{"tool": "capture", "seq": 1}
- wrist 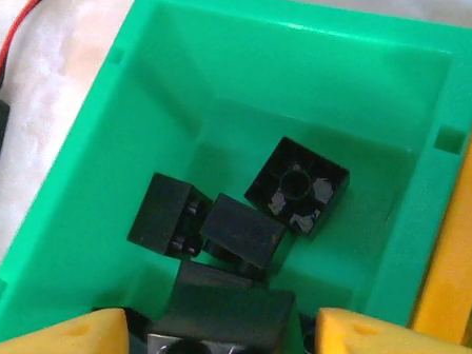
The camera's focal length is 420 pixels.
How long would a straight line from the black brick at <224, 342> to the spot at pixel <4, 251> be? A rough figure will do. roughly 19 cm
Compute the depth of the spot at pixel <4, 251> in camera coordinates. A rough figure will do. roughly 23 cm
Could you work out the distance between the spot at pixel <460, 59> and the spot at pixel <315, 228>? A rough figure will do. roughly 8 cm
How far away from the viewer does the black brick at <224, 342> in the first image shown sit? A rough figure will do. roughly 9 cm
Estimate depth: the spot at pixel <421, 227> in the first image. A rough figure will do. roughly 11 cm
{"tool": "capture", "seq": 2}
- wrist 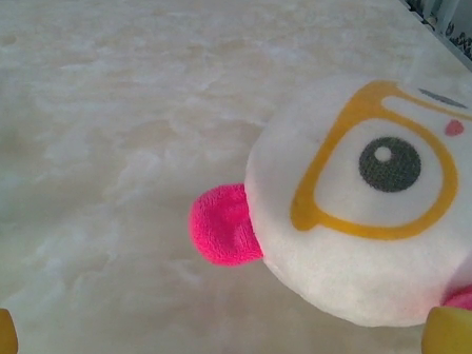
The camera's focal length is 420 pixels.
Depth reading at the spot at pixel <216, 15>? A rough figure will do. roughly 38 cm
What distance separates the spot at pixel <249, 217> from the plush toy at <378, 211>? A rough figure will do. roughly 5 cm
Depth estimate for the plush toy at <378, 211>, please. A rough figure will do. roughly 14 cm
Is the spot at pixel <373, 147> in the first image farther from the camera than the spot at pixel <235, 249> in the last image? yes
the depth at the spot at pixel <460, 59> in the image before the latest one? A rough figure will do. roughly 12 cm
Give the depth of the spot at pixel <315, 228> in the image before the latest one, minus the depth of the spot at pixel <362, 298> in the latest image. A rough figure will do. 3 cm
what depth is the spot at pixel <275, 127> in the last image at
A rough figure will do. roughly 17 cm
